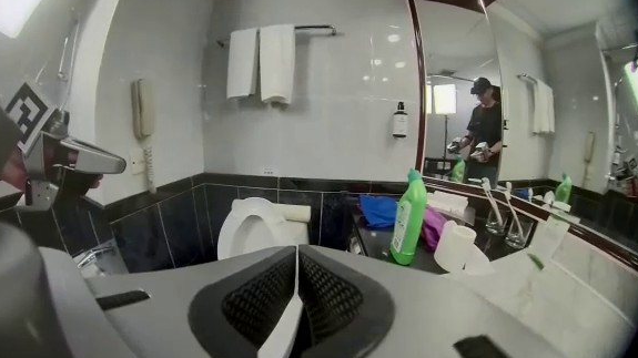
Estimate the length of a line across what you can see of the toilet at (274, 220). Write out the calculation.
Physical size ~ 40.6 cm
Edges: (220, 231), (309, 214)
Apparent size = sqrt((309 - 220)**2 + (231 - 214)**2) = 91 px
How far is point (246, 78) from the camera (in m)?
0.714
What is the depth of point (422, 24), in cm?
61.1
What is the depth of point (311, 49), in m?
0.740
